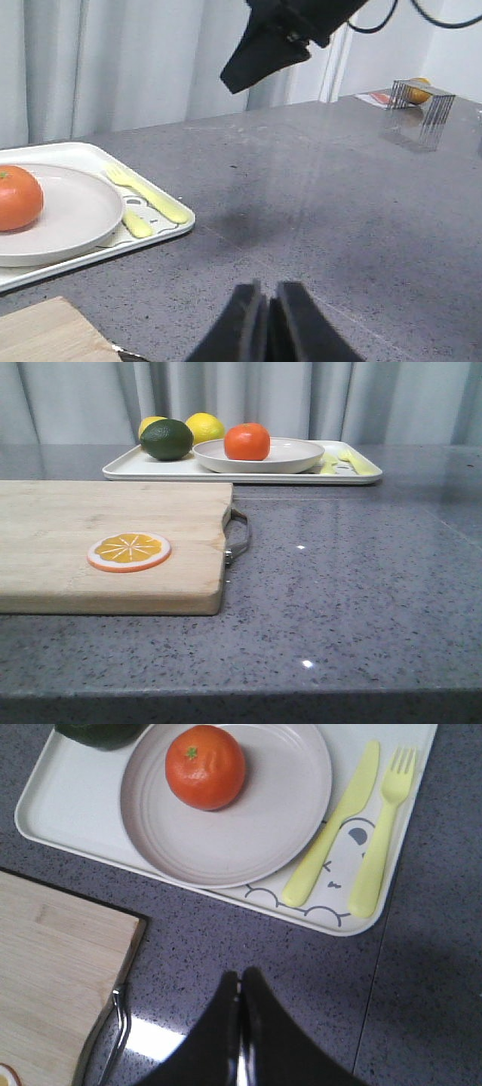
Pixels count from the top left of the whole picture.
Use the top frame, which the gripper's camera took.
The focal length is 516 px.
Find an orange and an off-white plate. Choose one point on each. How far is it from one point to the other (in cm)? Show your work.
Orange: pixel (2, 197), depth ≈ 49.4 cm
Off-white plate: pixel (88, 220), depth ≈ 57.7 cm
Gap across the image ≈ 5.9 cm
Depth gap = 57.7 − 49.4 = 8.3 cm
Straight-line distance = √(gap across the image² + depth gap²) = √(5.9² + 8.3²) = 10.2 cm
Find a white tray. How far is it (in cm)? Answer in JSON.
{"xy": [57, 267], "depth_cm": 47.5}
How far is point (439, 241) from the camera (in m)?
0.697
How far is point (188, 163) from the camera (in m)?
0.781
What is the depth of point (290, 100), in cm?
120.1
